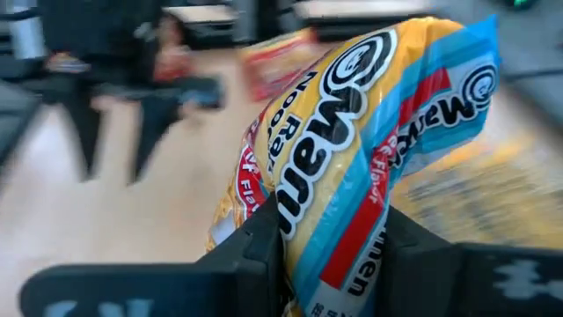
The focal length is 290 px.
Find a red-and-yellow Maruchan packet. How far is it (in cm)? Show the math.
Position in the image: (276, 58)
Edge pixels: (247, 76), (317, 52)
Size in pixels = sqrt((317 - 247)^2 + (76 - 52)^2) = 74 px
Real size: about 11.6 cm
Depth = focal length * real size / size in pixels = 290 * 11.6 / 74 = 45.5 cm
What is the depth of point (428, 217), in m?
0.30
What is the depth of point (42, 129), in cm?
38.1
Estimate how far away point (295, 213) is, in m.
0.08
